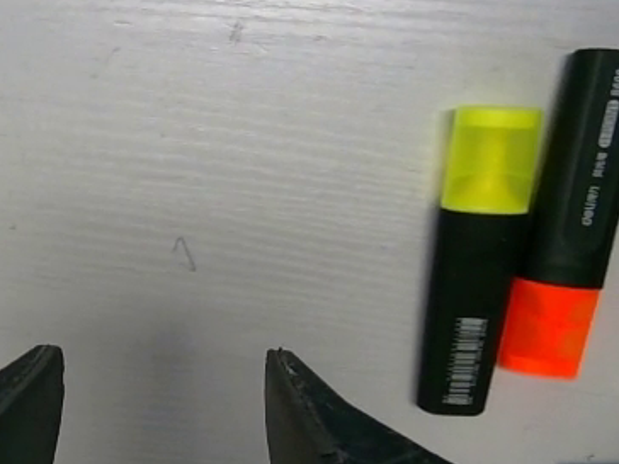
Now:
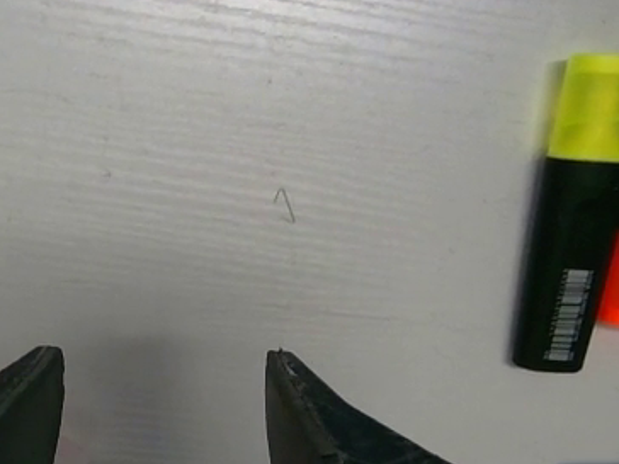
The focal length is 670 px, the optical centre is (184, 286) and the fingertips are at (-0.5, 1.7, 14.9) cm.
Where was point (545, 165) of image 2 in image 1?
[439, 215]
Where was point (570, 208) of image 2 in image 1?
[463, 258]
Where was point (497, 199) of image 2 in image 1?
[395, 247]
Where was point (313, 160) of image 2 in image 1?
[210, 210]
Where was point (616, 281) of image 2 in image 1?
[513, 328]
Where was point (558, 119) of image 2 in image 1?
[449, 171]
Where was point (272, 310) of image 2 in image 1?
[180, 353]
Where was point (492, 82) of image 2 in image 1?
[386, 132]
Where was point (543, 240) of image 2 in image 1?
[439, 289]
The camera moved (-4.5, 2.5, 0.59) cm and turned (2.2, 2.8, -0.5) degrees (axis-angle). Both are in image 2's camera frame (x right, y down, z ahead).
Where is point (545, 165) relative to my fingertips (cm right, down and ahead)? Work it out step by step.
In image 1: (439, 215)
Lens distortion: small
Without the rotation = (439, 215) rotated by (-2.2, -2.8, 0.5) degrees = (402, 244)
Disparity in x = 402 - 545 = -143 px
Pixels from centre = 402 - 184 = 218 px
Depth = (focal length * move right - pixels from centre * move ahead) / disparity = (670 * (-4.5) - 218 * 0.59) / (-143) = (-3015 - 128.62) / (-143) = -3143.62 / (-143) = 22.0 cm
Right of the camera = (x - centre x) * depth / focal length = (545 - 184) * 22.0 / 670 = 11.9 cm
Down from the camera = (y - centre y) * depth / focal length = (165 - 286) * 22.0 / 670 = -4.0 cm
Offset = (right, down, depth) - fingertips = (11.9, -4.0, 22.0) - (-0.5, 1.7, 14.9) = (12.4, -5.7, 7.1) cm
Between the fingers? no
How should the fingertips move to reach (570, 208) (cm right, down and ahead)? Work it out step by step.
In image 1: (463, 258)
Lens distortion: small
Without the rotation = (463, 258) rotated by (-2.2, -2.8, 0.5) degrees = (425, 286)
Disparity in x = 425 - 570 = -145 px
Pixels from centre = 425 - 184 = 241 px
Depth = (focal length * move right - pixels from centre * move ahead) / disparity = (670 * (-4.5) - 241 * 0.59) / (-145) = (-3015 - 142.19) / (-145) = -3157.19 / (-145) = 21.8 cm
Right of the camera ~ 12.7 cm
Down from the camera ~ -2.6 cm
Offset = (right, down, depth) - fingertips = (12.7, -2.6, 21.8) - (-0.5, 1.7, 14.9) = (13.2, -4.3, 6.9) cm
Between the fingers? no
